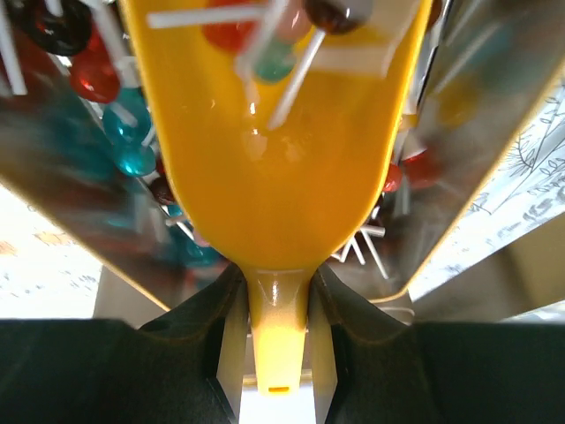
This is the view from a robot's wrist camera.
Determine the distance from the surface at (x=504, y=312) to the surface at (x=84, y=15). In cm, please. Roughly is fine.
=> 19 cm
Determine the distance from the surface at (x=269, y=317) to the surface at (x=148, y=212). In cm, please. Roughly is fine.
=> 7 cm
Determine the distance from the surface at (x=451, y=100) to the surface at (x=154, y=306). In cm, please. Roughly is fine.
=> 16 cm
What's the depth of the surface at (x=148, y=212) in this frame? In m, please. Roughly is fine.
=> 0.15 m
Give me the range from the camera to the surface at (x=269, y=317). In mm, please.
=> 116 mm
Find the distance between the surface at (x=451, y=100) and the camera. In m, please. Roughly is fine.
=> 0.12 m
